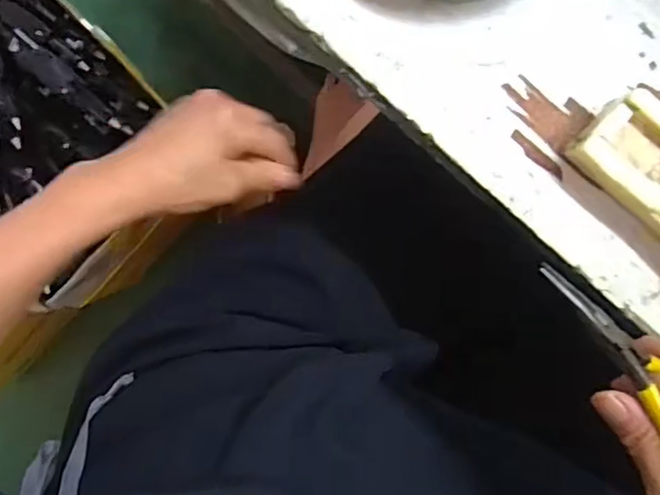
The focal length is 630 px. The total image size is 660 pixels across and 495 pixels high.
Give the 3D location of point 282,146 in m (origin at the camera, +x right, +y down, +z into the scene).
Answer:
(-0.030, -0.063, 0.378)

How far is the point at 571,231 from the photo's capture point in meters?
0.339

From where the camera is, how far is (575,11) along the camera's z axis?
1.103 ft

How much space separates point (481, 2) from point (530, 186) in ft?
0.331

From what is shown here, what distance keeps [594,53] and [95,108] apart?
433mm

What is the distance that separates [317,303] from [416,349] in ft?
0.239

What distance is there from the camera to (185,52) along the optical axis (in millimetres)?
1056

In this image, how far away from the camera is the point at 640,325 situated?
342 mm

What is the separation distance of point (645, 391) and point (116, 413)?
27.8 centimetres

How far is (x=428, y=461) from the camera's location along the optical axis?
0.371 m

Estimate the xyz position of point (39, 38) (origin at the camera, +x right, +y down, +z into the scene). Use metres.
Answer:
(-0.276, -0.199, 0.559)

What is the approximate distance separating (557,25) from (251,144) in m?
0.176

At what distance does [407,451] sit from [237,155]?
19.0cm

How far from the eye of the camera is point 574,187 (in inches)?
13.36

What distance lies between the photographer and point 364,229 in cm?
45.5

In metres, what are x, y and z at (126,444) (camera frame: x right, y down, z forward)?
(-0.110, 0.104, 0.338)

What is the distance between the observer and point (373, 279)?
452 millimetres

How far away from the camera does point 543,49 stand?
335 mm
